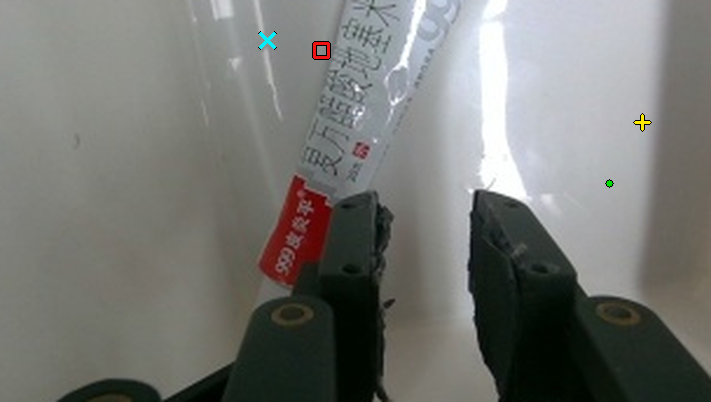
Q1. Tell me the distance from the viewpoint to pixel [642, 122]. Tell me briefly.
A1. Its depth is about 5.8 in.

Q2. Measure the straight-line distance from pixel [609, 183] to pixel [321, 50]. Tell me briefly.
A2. Close to 3.8 in.

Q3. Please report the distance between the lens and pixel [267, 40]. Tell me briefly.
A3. 5.5 in.

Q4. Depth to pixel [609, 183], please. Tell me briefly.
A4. Pixel [609, 183] sits about 6.0 in away.

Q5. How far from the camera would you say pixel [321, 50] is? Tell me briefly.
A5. The depth is 5.5 in.

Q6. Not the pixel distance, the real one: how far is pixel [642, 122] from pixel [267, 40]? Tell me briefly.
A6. Around 4.4 in.

